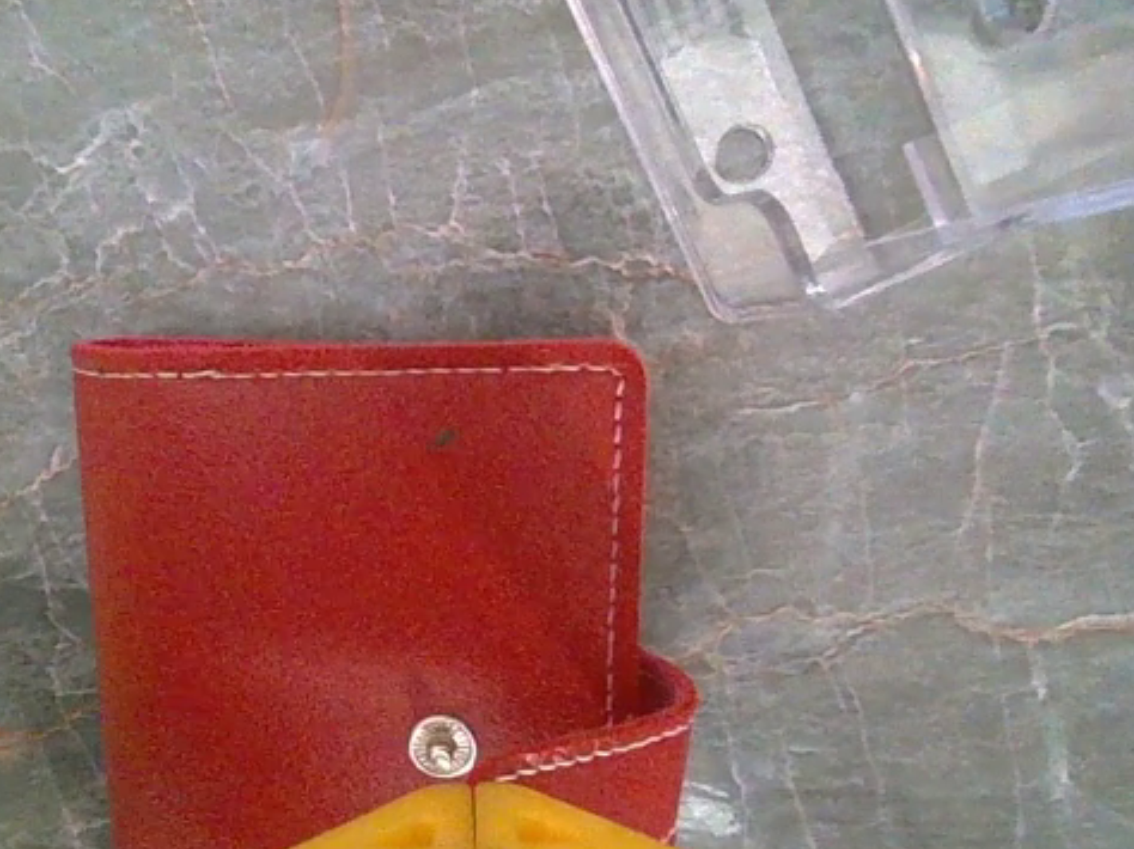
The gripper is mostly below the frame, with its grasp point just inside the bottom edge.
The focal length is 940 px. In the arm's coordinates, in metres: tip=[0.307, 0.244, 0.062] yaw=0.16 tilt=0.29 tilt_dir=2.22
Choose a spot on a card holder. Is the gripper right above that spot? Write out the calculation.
Card holder: pixel (345, 579)
Going straight down, the gripper lands at: (507, 709)
Offset right in the image ≈ -0.020 m
Offset up in the image ≈ 0.017 m
Image right, in the arm's axes = (cos(yaw), sin(yaw)) = (cos(0.16), sin(0.16)) = (0.987, 0.159)
Image up, in the arm's axes = (-sin(yaw), cos(yaw)) = (-0.159, 0.987)
Move = offset right × image right + offset up × image up = -0.020 × (0.987, 0.159) + 0.017 × (-0.159, 0.987) = (-0.022, 0.014) m
New position = tip + move = (0.307, 0.244) + (-0.022, 0.014) = (0.285, 0.258) m
Length of the move = √((-0.022)² + 0.014²) = 0.026 m
Lined up (within 0.02 m)? 0.026 ≥ 0.02, so no
